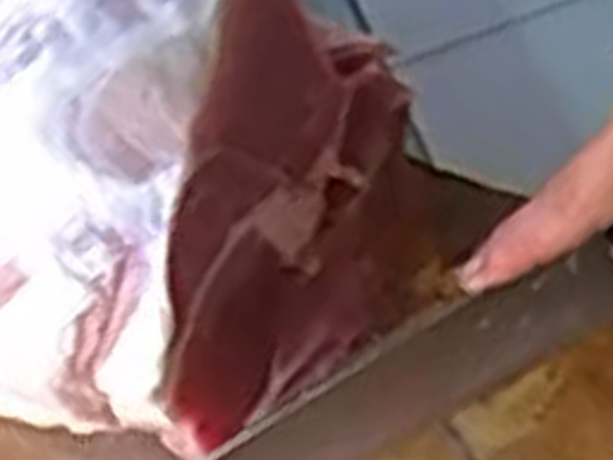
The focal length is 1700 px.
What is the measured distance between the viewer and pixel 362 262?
0.606 m

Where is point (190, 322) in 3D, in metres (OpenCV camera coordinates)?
(-0.036, 0.029, 0.537)

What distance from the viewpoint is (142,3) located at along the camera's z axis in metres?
0.529

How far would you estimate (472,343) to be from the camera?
1.721 feet

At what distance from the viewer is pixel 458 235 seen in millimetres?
636

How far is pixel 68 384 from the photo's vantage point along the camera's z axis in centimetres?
55.0

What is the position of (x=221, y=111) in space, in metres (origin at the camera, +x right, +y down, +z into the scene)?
(-0.025, -0.036, 0.521)

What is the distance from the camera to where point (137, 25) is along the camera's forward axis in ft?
1.722

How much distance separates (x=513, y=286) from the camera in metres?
0.518

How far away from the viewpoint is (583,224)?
0.494 m

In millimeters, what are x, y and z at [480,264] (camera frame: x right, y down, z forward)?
(52, 10, 509)

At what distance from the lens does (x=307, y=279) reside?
1.936 feet
